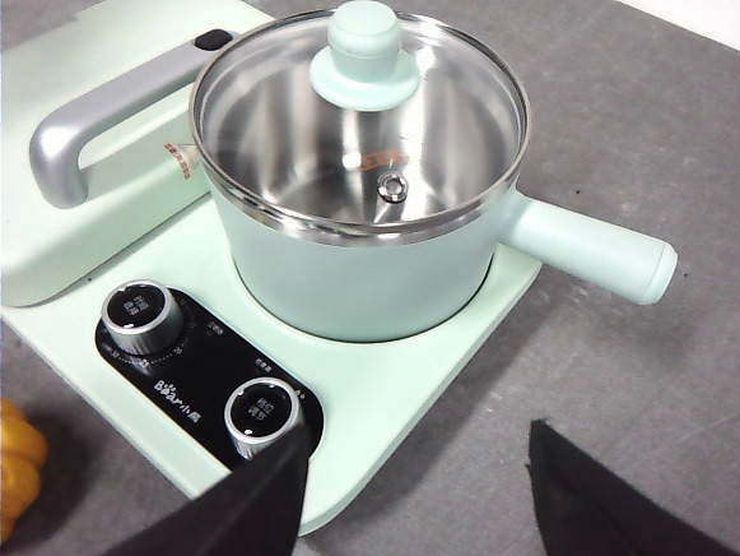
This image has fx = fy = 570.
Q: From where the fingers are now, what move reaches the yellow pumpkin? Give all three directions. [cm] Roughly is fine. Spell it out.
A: left by nineteen centimetres, down by ten centimetres and forward by thirteen centimetres
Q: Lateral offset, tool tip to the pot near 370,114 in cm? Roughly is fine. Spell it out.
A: left by two centimetres
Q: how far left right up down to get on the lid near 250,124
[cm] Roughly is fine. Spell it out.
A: left by eight centimetres and up by five centimetres
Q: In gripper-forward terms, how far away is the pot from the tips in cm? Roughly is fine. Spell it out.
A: seventeen centimetres
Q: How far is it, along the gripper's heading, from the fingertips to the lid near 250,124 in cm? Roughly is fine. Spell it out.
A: eighteen centimetres
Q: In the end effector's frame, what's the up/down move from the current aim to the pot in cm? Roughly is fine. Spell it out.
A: up by six centimetres
